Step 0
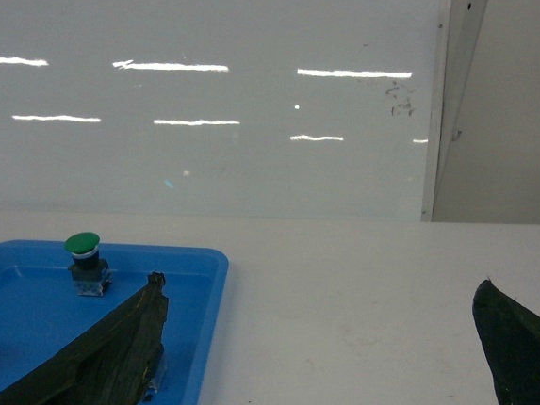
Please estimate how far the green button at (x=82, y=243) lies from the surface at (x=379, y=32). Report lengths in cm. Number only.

54.2

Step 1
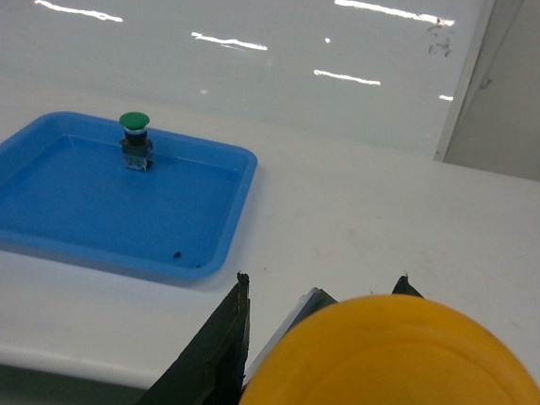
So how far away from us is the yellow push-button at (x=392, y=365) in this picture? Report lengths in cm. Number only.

6.4

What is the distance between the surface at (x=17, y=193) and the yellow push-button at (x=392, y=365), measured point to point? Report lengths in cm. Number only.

53.1

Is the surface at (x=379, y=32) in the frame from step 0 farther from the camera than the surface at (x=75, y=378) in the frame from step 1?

yes

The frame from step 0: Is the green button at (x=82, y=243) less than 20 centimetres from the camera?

no

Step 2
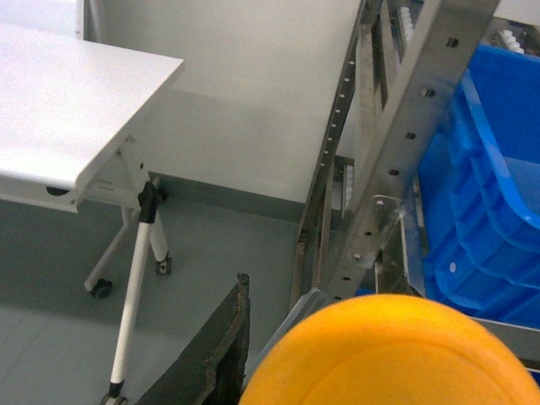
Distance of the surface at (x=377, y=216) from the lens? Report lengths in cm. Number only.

48.4

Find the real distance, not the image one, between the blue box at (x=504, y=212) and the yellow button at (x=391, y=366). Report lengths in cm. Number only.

29.7

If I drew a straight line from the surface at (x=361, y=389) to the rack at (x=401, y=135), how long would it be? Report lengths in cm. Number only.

38.6

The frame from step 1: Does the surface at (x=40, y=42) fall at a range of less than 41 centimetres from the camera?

no

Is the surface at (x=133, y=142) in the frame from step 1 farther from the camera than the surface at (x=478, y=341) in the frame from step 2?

yes

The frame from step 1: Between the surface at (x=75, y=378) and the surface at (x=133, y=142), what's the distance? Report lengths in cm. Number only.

29.5

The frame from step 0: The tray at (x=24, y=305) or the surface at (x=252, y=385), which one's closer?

surface at (x=252, y=385)

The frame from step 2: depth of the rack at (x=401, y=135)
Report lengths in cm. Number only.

40.7

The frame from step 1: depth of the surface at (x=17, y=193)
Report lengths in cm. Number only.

47.6

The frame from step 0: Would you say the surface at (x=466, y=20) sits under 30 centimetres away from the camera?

no

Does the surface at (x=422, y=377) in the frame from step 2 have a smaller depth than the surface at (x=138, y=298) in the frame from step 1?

yes

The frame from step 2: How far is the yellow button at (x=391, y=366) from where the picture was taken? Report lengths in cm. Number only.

6.0

